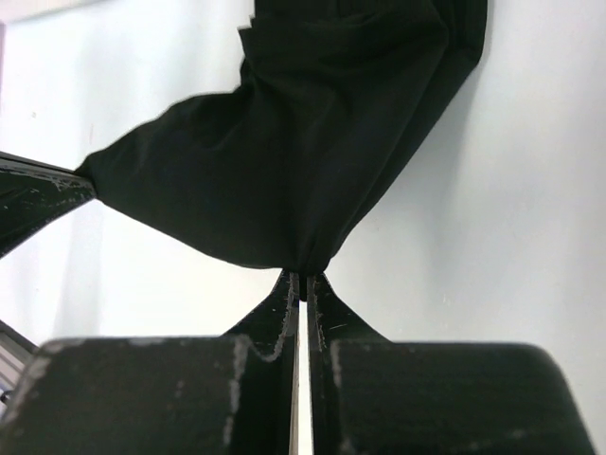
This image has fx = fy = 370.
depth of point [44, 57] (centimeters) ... 50.6
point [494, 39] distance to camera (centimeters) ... 24.5
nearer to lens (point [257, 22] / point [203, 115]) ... point [203, 115]
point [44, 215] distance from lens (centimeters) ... 20.1
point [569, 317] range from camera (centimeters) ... 22.8
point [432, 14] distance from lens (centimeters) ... 24.3
